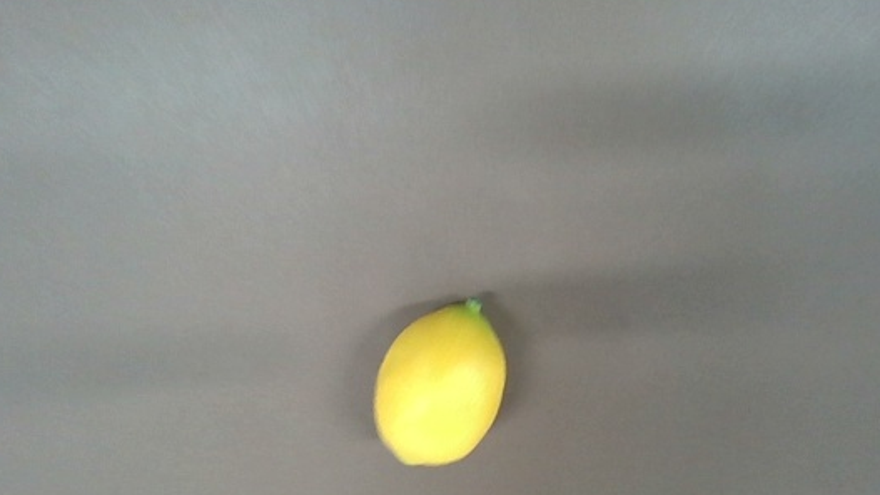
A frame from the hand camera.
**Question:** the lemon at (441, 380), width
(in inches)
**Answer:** The width across the lemon at (441, 380) works out to 2.5 inches.

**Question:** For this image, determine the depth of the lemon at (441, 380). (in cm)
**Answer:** The camera sees the lemon at (441, 380) at a depth of 30.7 centimetres.

